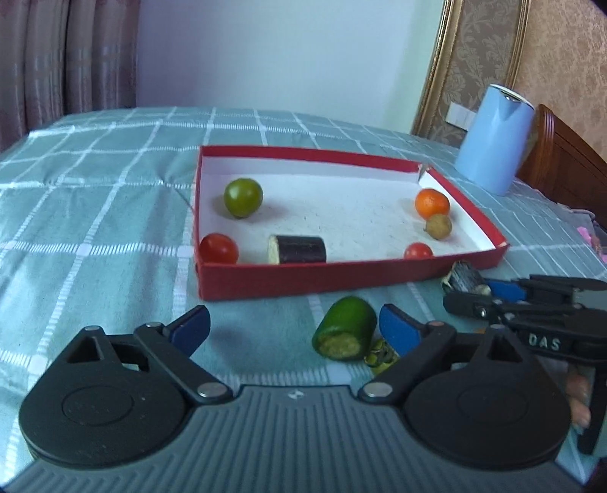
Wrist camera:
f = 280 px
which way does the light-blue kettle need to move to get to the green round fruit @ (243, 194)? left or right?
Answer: left
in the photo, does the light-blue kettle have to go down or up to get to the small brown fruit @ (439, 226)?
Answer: down
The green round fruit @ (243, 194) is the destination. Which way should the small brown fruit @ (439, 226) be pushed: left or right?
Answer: left
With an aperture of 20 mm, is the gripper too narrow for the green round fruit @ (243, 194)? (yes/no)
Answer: Yes.
